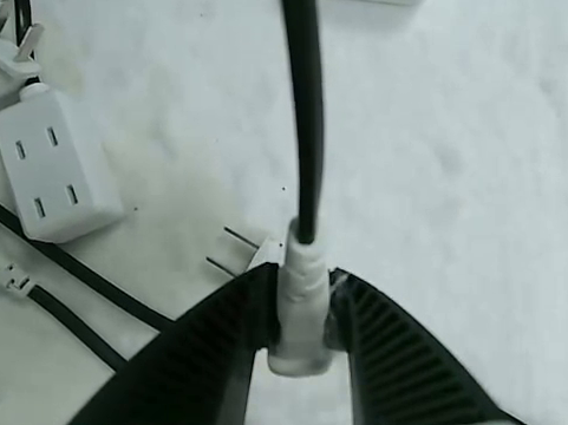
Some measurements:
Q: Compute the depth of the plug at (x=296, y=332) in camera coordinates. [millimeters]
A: 124
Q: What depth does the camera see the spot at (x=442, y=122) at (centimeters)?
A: 19.5
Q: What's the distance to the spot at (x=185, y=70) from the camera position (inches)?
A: 8.1
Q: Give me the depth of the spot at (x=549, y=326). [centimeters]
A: 18.6
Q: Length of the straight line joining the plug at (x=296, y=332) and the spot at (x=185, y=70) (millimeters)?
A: 122
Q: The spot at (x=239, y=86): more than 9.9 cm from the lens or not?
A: Yep.
